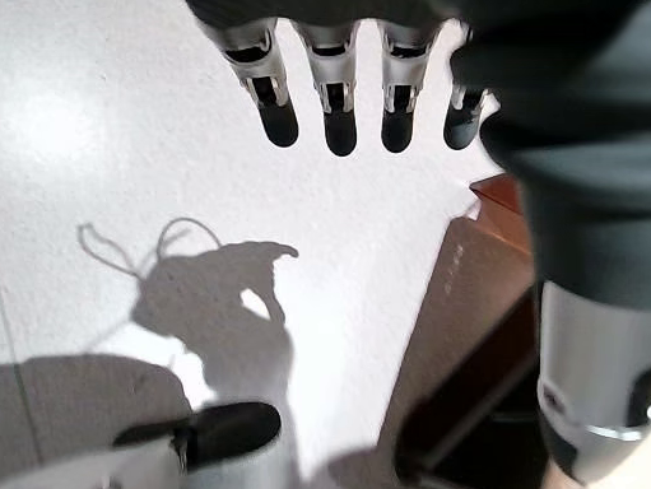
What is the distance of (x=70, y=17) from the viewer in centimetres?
54.7

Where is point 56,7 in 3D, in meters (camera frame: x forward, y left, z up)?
(0.544, 0.345, 0.306)

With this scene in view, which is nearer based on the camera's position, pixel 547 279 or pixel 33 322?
pixel 547 279

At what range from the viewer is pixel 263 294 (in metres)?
0.549

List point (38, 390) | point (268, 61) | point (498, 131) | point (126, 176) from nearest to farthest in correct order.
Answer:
point (498, 131), point (268, 61), point (38, 390), point (126, 176)

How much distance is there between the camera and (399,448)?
56.0 centimetres

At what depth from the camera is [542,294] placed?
78 mm

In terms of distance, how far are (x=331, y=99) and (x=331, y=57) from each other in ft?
0.074

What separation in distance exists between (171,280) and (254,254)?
109mm

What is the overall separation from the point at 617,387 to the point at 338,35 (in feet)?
0.405

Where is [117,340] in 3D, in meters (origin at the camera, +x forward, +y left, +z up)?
(0.494, 0.248, -0.116)

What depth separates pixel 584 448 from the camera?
88 mm

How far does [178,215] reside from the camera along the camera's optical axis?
53.8 cm

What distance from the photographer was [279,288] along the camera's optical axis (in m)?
0.557

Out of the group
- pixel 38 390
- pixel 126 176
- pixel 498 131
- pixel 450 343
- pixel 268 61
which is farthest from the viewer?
pixel 450 343

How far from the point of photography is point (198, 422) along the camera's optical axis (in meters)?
0.486

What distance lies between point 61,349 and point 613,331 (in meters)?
0.550

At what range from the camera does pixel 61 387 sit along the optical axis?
0.469 meters

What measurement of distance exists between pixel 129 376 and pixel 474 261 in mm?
524

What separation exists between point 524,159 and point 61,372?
0.551m

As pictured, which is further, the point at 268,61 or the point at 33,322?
the point at 33,322

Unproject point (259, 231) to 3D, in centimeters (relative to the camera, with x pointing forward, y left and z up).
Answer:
(56.3, 9.2, 1.8)

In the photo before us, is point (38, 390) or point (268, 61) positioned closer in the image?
point (268, 61)
